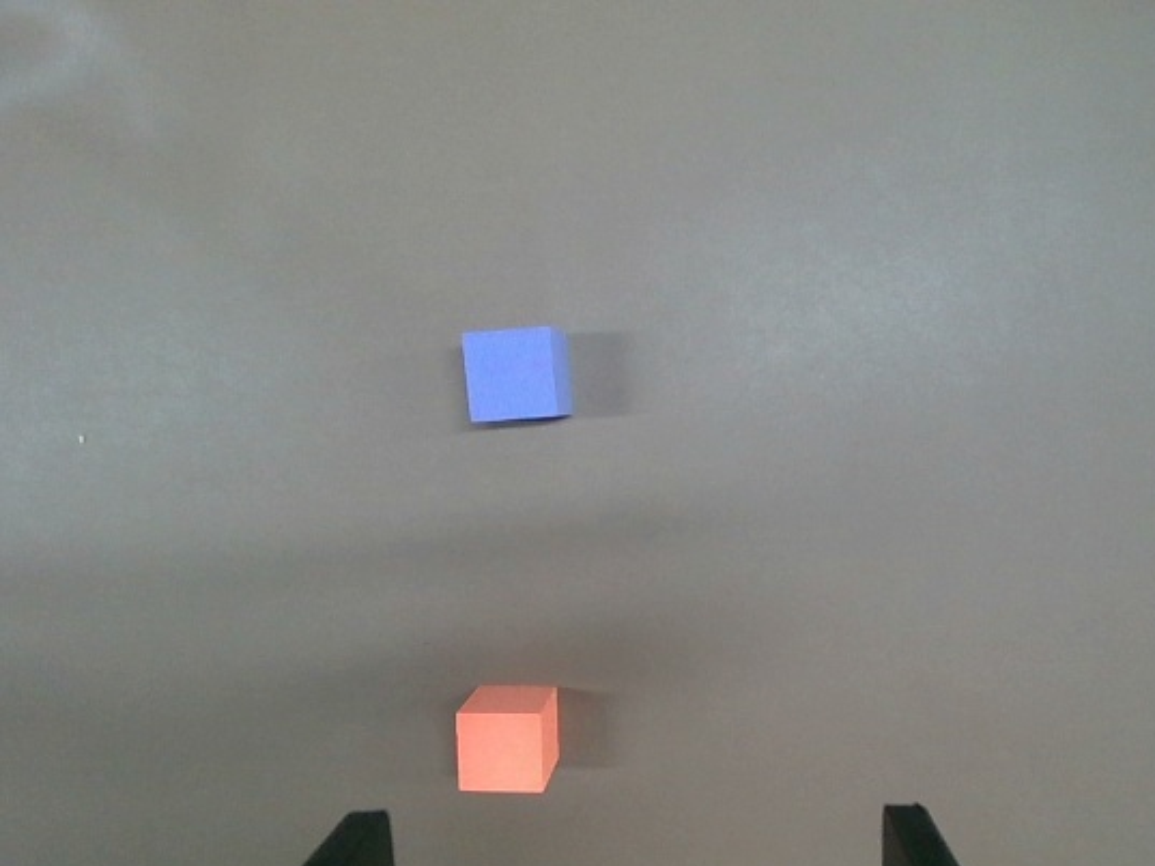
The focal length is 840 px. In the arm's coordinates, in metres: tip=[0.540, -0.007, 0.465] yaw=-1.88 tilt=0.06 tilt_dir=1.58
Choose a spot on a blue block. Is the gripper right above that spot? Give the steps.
Blue block: at (512, 366)
Where the gripper would land: (707, 515)
Gap right in the picture ≈ -0.125 m
Gap up in the picture ≈ 0.109 m
Picture right, in the arm's axes = (cos(yaw), sin(yaw)) = (cos(-1.88), sin(-1.88)) = (-0.304, -0.953)
Picture up, in the arm's axes = (-sin(yaw), cos(yaw)) = (0.953, -0.304)
Move = gap right * picture right + gap up * picture up = -0.125 * (-0.304, -0.953) + 0.109 * (0.953, -0.304) = (0.142, 0.086) m
Goal = tip + move = (0.540, -0.007) + (0.142, 0.086) = (0.682, 0.079) m
Length of the move = sqrt(0.142^2 + 0.086^2) = 0.166 m
Lined up (within 0.02 m)? 0.166 >= 0.02, so no
